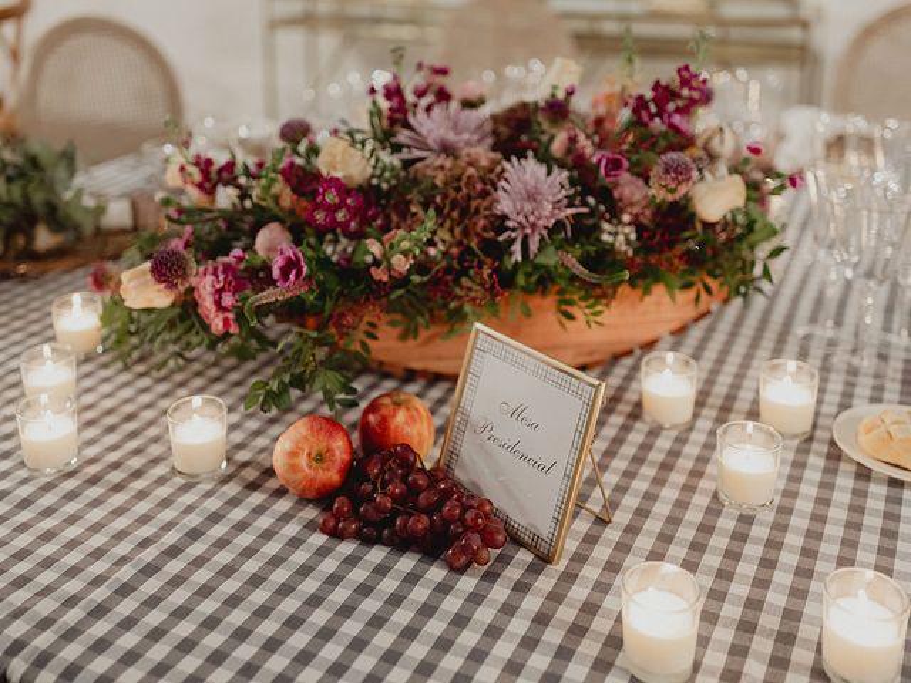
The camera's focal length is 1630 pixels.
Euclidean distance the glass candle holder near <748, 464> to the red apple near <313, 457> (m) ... 0.37
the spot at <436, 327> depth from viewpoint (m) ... 1.58
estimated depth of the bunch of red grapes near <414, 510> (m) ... 1.33
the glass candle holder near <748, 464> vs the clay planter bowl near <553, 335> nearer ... glass candle holder
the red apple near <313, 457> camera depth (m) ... 1.38
